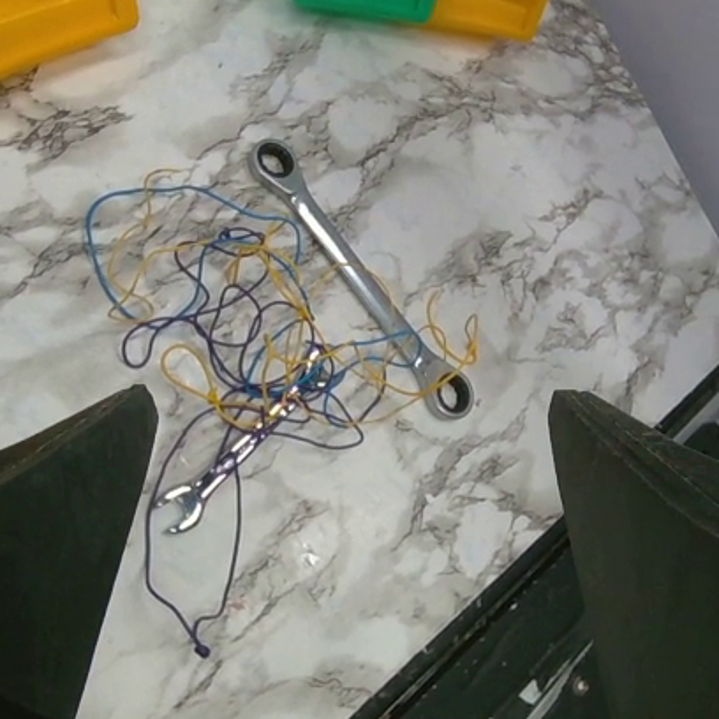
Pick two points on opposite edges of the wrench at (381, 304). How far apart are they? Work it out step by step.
True size ≈ 23.2 cm
Edge pixels: (260, 144), (464, 414)
Size in pixels = √((464 - 260)² + (414 - 144)²) = 338 px
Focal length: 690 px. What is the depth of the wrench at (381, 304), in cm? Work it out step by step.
Distance from the camera = focal length × true size / size in pixels = 690 × 23.2 / 338 = 47.4 cm
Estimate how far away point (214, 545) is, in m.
0.378
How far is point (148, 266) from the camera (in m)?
0.404
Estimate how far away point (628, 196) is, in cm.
68.3
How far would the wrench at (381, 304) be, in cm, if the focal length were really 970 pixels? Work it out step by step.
Distance from the camera = focal length × true size / size in pixels = 970 × 23.2 / 338 = 66.6 cm
